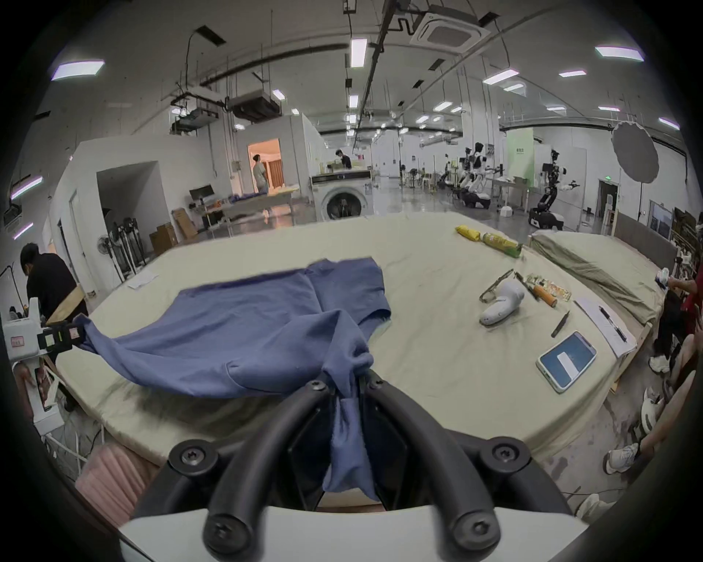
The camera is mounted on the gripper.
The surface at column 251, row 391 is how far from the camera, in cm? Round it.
22cm

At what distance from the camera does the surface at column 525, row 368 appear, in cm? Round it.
24cm

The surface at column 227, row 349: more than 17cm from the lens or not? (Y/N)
Y

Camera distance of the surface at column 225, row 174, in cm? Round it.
516cm

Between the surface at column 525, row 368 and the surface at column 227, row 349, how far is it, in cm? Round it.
51cm

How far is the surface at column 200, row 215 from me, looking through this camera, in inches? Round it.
193in

